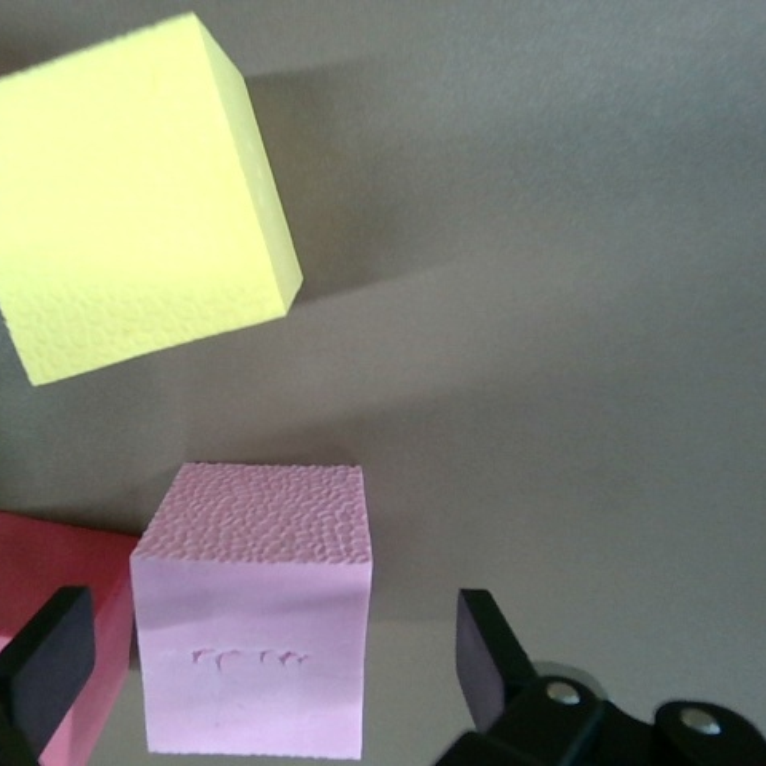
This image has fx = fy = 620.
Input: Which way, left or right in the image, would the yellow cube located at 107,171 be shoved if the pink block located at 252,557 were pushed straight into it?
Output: left
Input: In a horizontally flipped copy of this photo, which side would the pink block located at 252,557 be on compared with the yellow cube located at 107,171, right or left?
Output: left
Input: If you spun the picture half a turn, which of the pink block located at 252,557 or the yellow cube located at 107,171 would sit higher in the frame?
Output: the pink block
